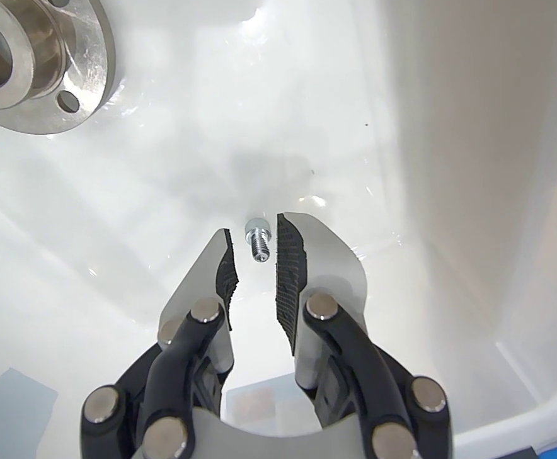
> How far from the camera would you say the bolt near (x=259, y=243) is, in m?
approximately 0.141 m
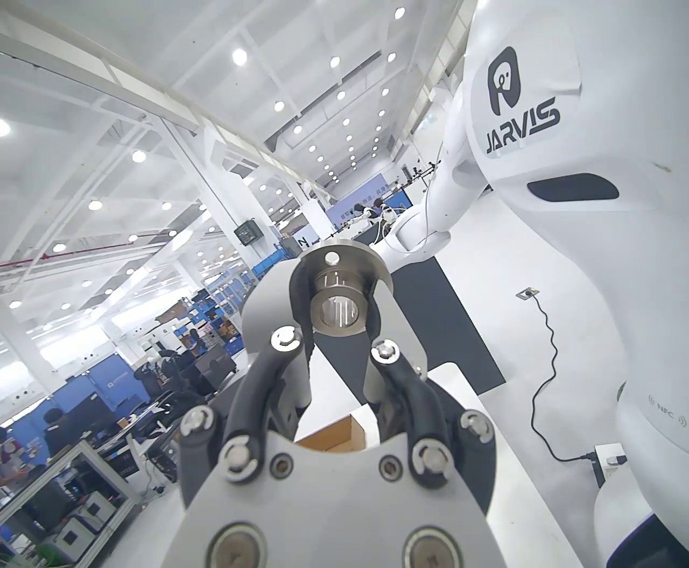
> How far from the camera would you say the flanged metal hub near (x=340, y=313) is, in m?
approximately 0.126 m
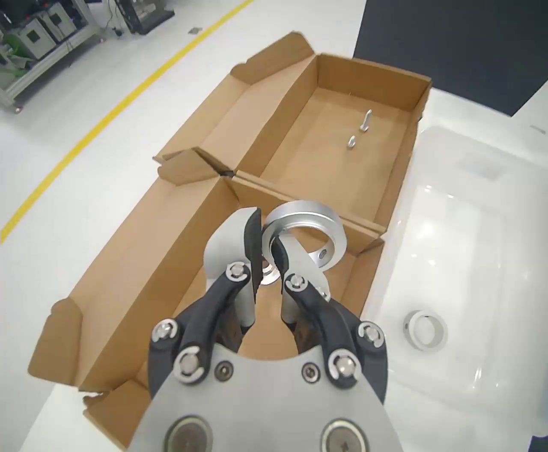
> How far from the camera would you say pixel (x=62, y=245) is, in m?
approximately 1.134 m
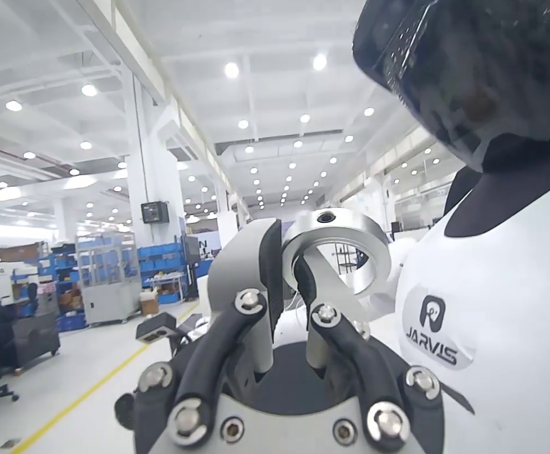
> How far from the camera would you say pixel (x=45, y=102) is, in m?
approximately 5.553 m
